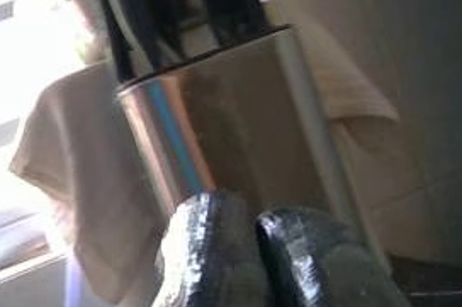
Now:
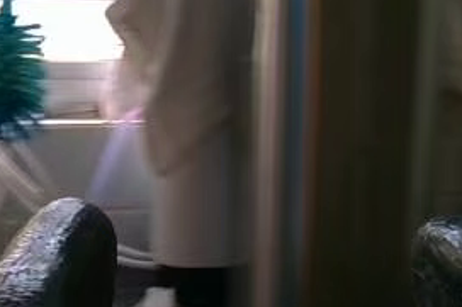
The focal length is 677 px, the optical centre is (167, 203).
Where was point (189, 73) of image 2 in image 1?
[103, 198]
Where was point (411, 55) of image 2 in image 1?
[291, 118]
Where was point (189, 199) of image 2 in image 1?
out of view
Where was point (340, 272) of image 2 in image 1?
out of view
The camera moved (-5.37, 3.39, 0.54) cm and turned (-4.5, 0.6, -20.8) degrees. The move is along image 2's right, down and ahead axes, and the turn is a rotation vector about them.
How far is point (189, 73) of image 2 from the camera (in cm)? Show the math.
Match in image 1: (103, 198)
Lens distortion: small
Corrected for the turn = (103, 198) rotated by (4.5, -0.6, 20.8) degrees = (111, 122)
Shift in x = 111 − 189 = -78 px
Pixels from centre = 111 − 167 = -56 px
Depth = (focal length × move right − pixels from centre × move ahead) ÷ shift = (677 × (-5.37) − (-56) × 0.54) ÷ (-78) = (-3635.49 − (-30.24)) ÷ (-78) = -3605.25 ÷ (-78) = 46.2 cm
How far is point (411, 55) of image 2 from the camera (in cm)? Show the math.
Match in image 1: (291, 118)
Lens distortion: small
Corrected for the turn = (291, 118) rotated by (4.5, -0.6, 20.8) degrees = (317, 114)
Shift in x = 317 − 411 = -94 px
Pixels from centre = 317 − 167 = 150 px
Depth = (focal length × move right − pixels from centre × move ahead) ÷ shift = (677 × (-5.37) − 150 × 0.54) ÷ (-94) = (-3635.49 − 81) ÷ (-94) = -3716.49 ÷ (-94) = 39.5 cm
